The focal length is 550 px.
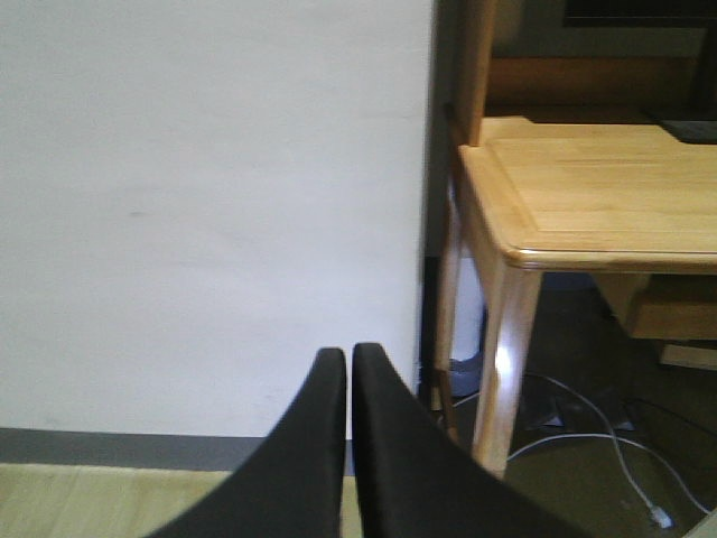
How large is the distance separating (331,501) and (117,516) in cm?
122.2

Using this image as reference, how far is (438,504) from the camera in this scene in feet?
0.211

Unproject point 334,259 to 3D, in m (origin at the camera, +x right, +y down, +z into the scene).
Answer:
(-0.021, 0.020, 0.905)

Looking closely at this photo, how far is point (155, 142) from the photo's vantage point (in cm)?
82.1

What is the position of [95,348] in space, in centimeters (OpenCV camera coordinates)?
(-46.1, 18.4, 102.5)

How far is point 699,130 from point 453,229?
40.1 centimetres

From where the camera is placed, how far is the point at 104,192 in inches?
34.10

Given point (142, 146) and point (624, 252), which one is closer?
point (624, 252)

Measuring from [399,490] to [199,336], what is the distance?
978mm

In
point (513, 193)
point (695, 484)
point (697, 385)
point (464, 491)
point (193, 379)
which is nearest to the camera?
point (464, 491)

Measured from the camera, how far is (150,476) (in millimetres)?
1155

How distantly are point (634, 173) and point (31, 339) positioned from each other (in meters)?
1.029

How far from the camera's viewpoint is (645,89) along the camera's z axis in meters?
0.954

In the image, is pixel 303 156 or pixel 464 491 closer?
pixel 464 491

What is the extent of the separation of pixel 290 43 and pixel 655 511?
43.26 inches

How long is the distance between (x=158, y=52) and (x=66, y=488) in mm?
914

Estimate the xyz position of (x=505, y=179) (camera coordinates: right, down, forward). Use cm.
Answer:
(19.8, -8.5, 70.0)

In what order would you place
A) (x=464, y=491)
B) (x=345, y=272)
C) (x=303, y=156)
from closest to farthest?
(x=464, y=491) → (x=303, y=156) → (x=345, y=272)

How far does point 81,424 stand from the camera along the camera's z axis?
1.131m

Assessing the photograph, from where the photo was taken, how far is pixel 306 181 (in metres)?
0.839

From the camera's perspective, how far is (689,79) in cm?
94.1

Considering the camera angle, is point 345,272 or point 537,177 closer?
point 537,177

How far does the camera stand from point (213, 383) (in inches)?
41.53
